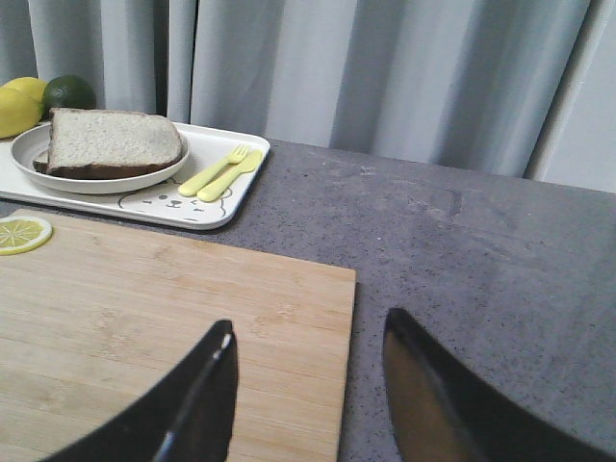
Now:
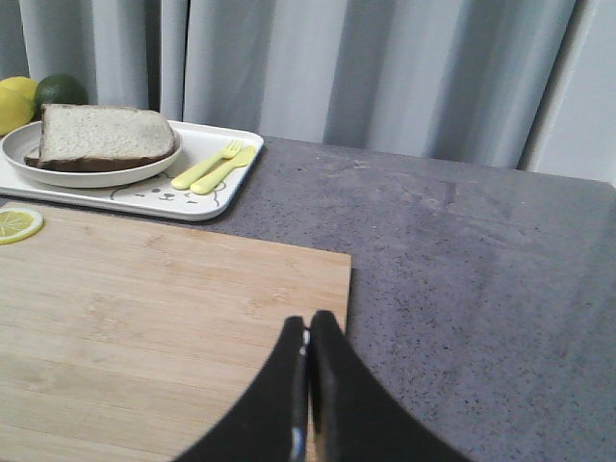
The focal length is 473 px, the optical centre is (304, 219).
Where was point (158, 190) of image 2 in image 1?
[165, 196]
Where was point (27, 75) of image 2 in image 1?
[35, 76]
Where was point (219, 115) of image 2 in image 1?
[226, 117]
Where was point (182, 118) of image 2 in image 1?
[189, 120]
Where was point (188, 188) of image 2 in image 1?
[195, 195]
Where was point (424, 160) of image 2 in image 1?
[431, 167]
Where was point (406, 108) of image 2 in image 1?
[414, 114]
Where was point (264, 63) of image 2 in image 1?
[272, 65]
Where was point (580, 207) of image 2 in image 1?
[586, 220]
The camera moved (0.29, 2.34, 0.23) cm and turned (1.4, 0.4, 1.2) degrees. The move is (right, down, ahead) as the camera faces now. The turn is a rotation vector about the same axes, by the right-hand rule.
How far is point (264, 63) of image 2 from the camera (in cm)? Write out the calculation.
Same point in image 1: (272, 65)
Lens distortion: small
Without the rotation = (272, 65) rotated by (-1.4, -0.4, -1.2) degrees = (266, 78)
Shift in y = 78 - 63 = 15 px
Pixels from centre = 78 - 219 = -141 px
Depth = (focal length * move down - pixels from centre * move ahead) / shift = (473 * 2.34 - (-141) * 0.23) / 15 = (1106.82 - (-32.43)) / 15 = 1139.25 / 15 = 76.0 cm
